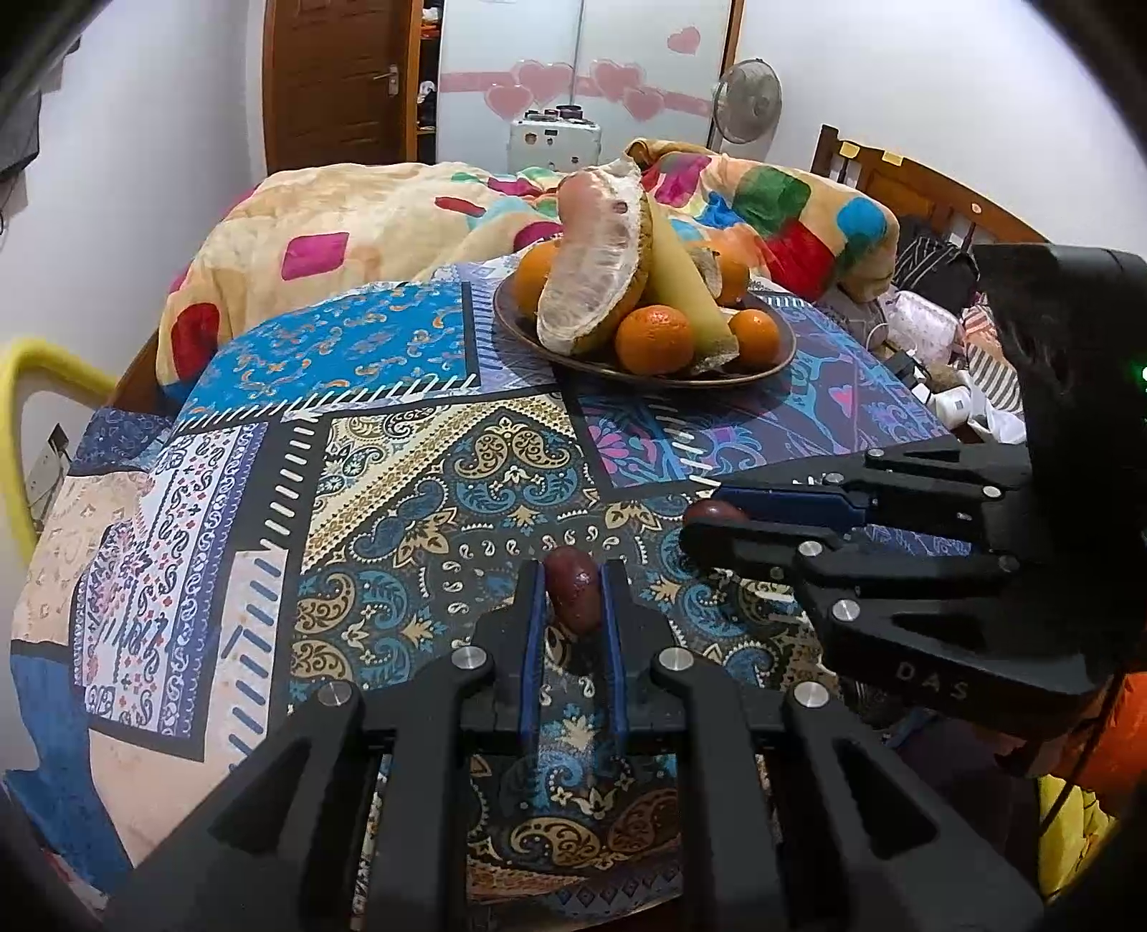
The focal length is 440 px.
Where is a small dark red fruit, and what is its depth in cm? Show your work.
Position in the image: (571, 571)
Opposite edges: (568, 546), (578, 635)
Apparent size = √((578 − 568)² + (635 − 546)²) = 90 px
Physical size ≈ 2.5 cm
Distance = focal length × physical size ÷ apparent size = 440 × 2.5 ÷ 90 = 12.2 cm
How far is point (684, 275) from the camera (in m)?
0.21
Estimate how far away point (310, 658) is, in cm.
11.3
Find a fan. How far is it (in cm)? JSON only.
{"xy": [746, 102], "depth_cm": 123.2}
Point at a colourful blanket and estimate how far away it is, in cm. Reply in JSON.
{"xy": [312, 234], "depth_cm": 46.3}
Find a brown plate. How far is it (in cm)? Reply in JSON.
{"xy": [515, 322], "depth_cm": 24.4}
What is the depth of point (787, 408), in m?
0.23
